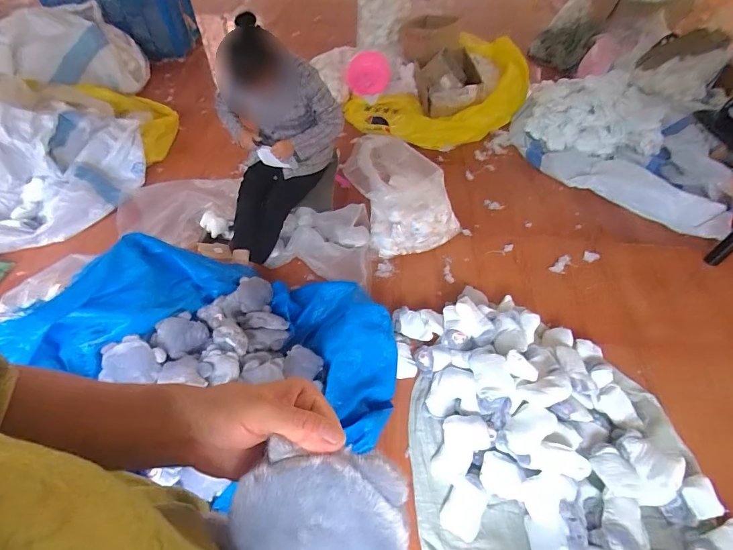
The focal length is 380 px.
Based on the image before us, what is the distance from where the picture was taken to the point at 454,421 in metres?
1.263

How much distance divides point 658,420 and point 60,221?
296.2 cm

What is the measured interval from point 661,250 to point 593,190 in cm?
44.0

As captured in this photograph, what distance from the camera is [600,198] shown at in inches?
77.57

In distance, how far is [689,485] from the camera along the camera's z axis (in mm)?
1120

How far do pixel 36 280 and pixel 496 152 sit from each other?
2.306 meters

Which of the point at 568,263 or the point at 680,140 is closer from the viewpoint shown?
the point at 568,263

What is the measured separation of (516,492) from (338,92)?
2480mm

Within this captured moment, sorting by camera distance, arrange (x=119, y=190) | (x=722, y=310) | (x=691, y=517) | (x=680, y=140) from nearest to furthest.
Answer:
(x=691, y=517)
(x=722, y=310)
(x=680, y=140)
(x=119, y=190)

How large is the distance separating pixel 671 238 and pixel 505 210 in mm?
753

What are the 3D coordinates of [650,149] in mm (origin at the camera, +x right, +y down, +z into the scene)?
(1580, -698, 2107)

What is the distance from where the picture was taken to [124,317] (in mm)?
1165

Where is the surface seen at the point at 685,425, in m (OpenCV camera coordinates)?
(1.109, 0.525, 1.316)

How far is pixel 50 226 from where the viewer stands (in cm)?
210.9

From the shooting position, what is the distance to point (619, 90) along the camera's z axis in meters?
2.044

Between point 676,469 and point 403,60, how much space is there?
2505 mm

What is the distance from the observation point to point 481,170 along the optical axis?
2.237 meters

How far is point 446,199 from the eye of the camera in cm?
174.4

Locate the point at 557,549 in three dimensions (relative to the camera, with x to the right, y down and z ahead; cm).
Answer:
(53.2, 76.6, 105.4)

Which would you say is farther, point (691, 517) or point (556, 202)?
point (556, 202)

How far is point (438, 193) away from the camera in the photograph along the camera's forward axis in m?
1.758

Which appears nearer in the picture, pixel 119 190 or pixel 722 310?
pixel 722 310

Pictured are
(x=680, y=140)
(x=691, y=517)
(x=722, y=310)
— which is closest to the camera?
(x=691, y=517)
